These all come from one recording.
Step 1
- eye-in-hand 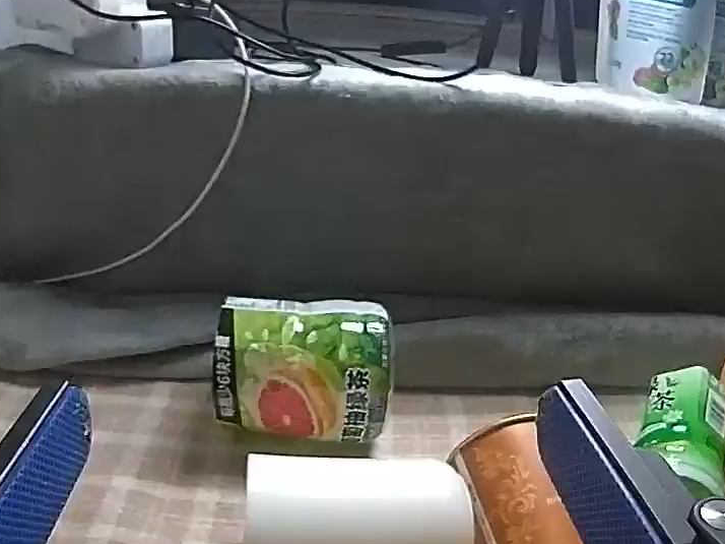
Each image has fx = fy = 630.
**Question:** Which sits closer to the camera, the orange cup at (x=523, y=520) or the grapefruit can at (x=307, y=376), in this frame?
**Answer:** Should be the orange cup.

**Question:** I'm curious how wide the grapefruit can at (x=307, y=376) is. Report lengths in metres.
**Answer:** Maybe 0.096 m.

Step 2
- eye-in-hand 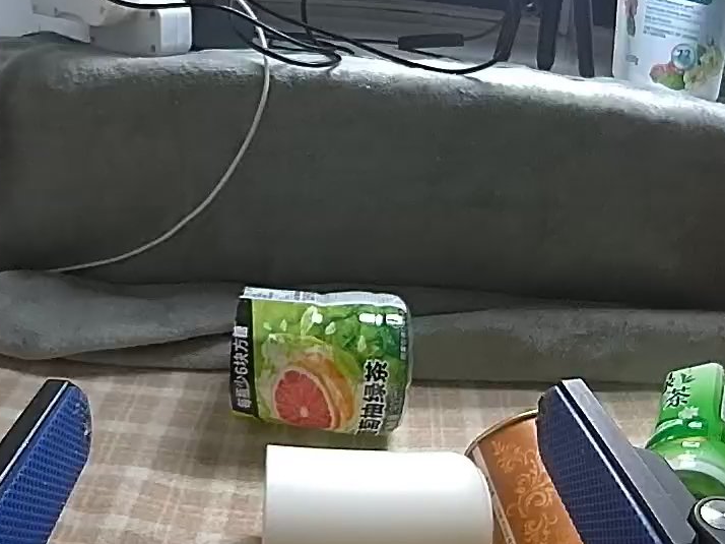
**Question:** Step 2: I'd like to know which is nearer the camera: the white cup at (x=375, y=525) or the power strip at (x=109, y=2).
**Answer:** The white cup sits closer.

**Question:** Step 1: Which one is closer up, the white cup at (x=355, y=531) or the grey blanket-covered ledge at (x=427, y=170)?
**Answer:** The white cup is in front.

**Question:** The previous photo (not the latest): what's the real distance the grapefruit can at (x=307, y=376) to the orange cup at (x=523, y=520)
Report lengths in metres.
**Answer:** Somewhere around 0.136 m.

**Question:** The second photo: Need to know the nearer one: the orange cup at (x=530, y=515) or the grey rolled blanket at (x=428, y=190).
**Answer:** The orange cup is closer to the camera.

